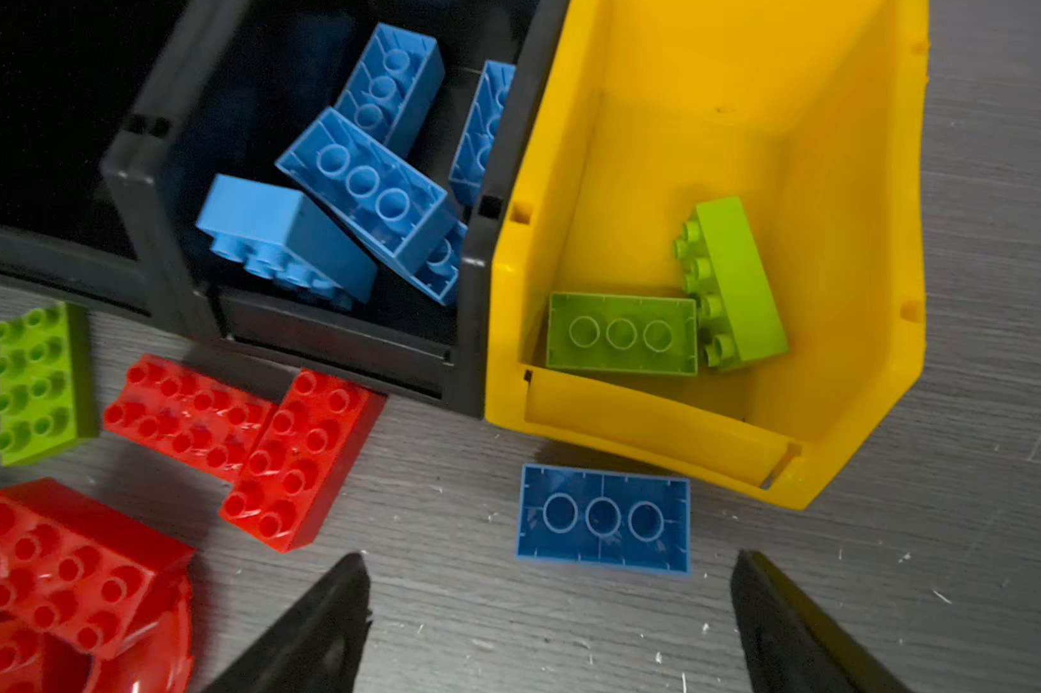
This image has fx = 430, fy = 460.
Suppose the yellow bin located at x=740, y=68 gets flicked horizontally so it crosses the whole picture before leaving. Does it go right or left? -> left
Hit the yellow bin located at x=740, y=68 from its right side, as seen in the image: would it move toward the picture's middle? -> yes
